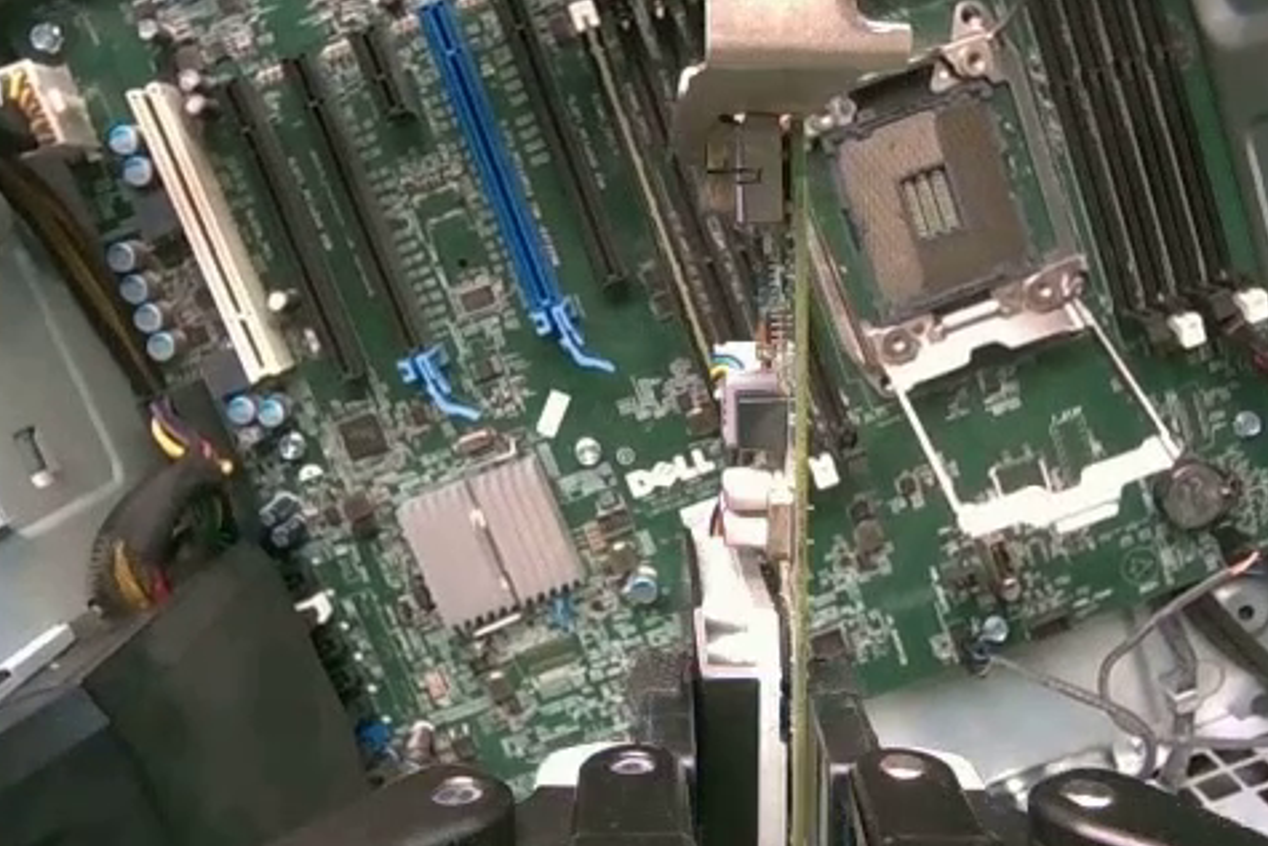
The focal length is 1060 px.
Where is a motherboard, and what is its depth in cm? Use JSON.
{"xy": [409, 222], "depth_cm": 30.6}
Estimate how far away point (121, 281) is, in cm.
30.0
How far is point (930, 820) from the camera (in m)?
0.097
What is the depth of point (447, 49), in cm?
29.2
